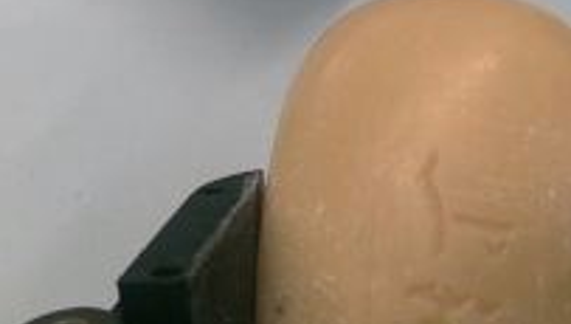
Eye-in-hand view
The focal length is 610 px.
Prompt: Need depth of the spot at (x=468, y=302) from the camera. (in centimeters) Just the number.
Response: 7.8

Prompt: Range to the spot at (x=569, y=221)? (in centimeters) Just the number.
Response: 8.1

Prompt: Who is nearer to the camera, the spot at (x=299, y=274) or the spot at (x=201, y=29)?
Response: spot at (x=299, y=274)

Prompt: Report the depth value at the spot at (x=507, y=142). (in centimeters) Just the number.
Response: 8.4

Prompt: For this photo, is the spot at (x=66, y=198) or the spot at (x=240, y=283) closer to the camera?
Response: spot at (x=240, y=283)

